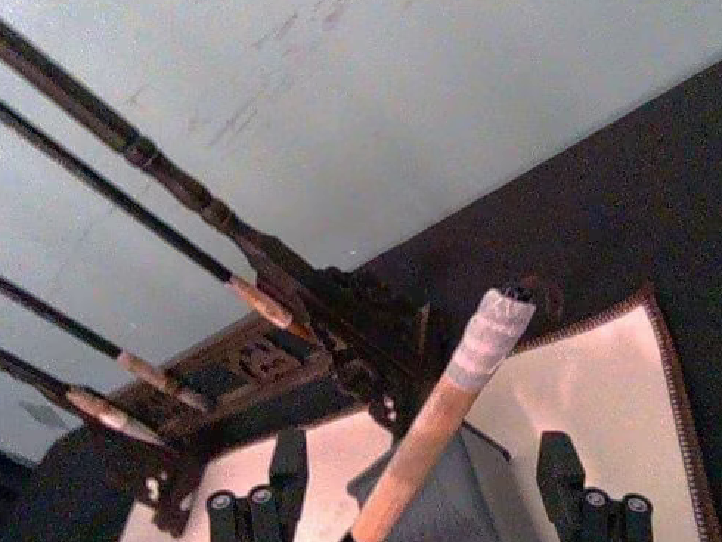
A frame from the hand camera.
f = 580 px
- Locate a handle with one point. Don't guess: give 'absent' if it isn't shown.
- (415, 445)
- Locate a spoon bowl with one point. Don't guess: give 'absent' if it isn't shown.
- absent
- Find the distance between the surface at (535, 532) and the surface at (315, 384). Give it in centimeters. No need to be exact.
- about 23 cm
